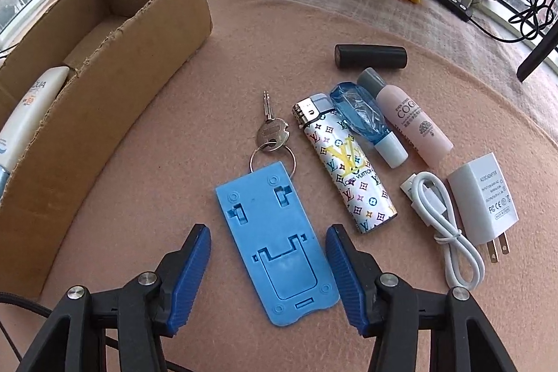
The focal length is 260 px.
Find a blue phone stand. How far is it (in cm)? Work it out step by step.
Pixel: (276, 240)
Edge pixels: (242, 260), (313, 230)
Span in pixels = sqrt((313 - 242)^2 + (260 - 230)^2) = 77 px
True span: about 3.6 cm
Depth = focal length * true span / span in pixels = 260 * 3.6 / 77 = 12.2 cm
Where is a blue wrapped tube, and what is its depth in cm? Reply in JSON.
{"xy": [365, 121], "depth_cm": 12.4}
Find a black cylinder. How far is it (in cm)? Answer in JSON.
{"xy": [370, 56], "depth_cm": 15.3}
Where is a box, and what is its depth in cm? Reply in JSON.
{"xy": [71, 133], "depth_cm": 10.3}
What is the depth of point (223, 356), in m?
0.10
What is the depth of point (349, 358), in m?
0.10
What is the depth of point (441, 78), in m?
0.16
